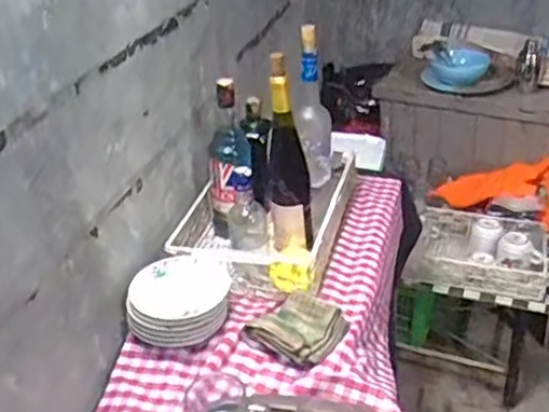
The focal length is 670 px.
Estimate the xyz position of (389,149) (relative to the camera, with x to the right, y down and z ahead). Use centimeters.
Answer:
(34.3, -16.8, 196.6)

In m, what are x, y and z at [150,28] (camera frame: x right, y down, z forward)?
(-0.192, -0.275, 1.037)

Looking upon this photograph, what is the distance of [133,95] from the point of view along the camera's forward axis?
1.01 m

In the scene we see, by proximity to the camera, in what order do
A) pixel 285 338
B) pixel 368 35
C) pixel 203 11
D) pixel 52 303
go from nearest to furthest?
pixel 52 303 → pixel 285 338 → pixel 203 11 → pixel 368 35

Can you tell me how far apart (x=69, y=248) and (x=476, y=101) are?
1456 mm

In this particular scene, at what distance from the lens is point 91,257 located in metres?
0.93

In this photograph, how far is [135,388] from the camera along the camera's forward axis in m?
0.96

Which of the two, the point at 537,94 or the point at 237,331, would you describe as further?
the point at 537,94

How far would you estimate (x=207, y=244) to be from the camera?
123.9cm

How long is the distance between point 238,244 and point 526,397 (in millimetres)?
1232

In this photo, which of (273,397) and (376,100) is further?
(376,100)

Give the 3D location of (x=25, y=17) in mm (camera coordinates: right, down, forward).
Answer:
(-275, -208, 746)

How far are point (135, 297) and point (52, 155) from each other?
272 mm

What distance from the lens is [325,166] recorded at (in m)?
1.20

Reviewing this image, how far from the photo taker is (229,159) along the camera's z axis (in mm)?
1163

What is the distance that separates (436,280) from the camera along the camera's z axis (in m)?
1.68

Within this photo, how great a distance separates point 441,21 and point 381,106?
0.34 m

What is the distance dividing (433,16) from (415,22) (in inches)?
2.57

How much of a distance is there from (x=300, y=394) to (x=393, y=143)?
3.798 feet

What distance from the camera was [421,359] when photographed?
1932 millimetres

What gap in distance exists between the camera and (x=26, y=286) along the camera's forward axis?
80.4 cm

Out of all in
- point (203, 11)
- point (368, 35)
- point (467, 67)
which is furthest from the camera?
point (368, 35)

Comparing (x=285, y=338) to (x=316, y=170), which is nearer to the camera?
(x=285, y=338)
